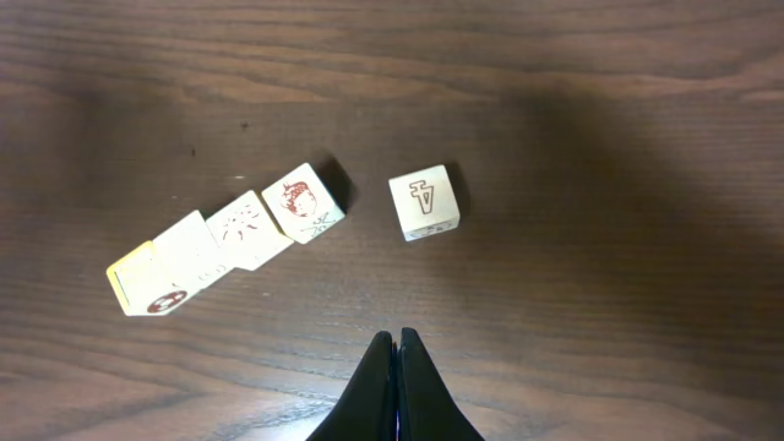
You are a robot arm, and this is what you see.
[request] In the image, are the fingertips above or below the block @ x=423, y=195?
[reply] Below.
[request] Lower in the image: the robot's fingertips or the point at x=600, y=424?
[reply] The point at x=600, y=424.
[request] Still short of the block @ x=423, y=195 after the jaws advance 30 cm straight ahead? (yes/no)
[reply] No.
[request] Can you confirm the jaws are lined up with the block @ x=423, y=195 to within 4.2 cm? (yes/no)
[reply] Yes.
